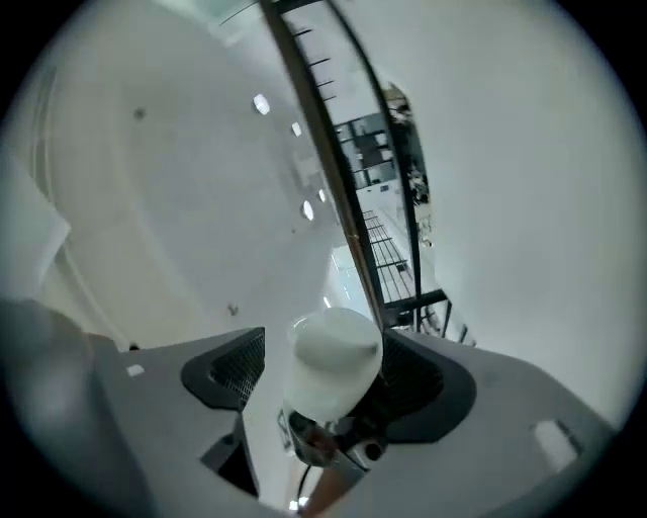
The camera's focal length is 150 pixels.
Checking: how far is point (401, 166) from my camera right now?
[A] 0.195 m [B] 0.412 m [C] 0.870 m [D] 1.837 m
[B] 0.412 m
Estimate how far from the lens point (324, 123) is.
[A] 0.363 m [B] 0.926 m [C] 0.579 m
[A] 0.363 m
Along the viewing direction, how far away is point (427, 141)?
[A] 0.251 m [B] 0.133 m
[A] 0.251 m
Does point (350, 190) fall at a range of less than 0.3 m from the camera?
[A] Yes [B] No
[B] No
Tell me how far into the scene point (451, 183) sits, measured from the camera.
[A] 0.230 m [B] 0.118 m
[A] 0.230 m
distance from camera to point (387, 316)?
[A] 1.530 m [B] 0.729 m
[B] 0.729 m
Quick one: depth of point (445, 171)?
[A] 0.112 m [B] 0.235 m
[B] 0.235 m
